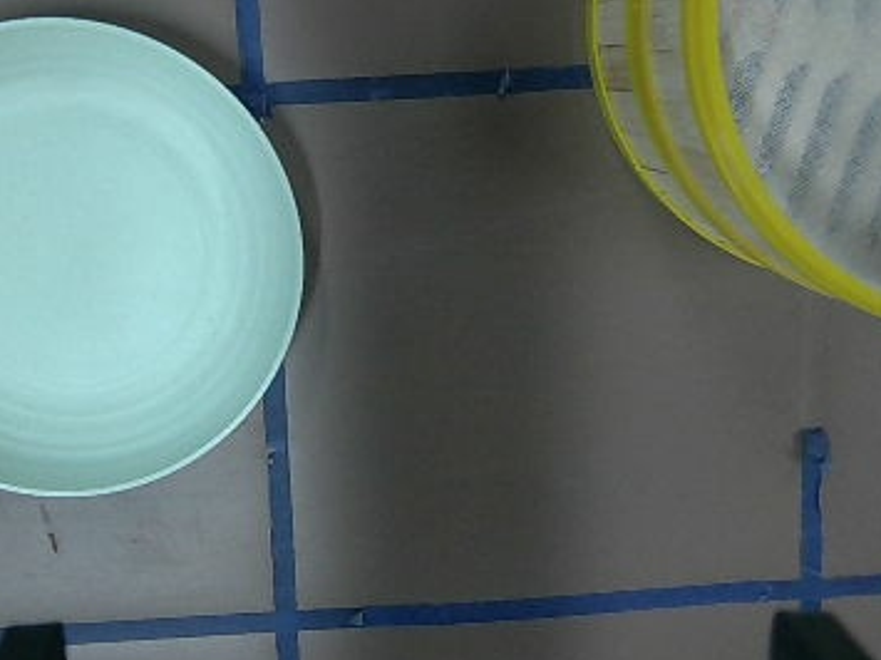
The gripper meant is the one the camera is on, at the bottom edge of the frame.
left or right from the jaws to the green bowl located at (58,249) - left
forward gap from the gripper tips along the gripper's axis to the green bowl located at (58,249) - 33.7 cm
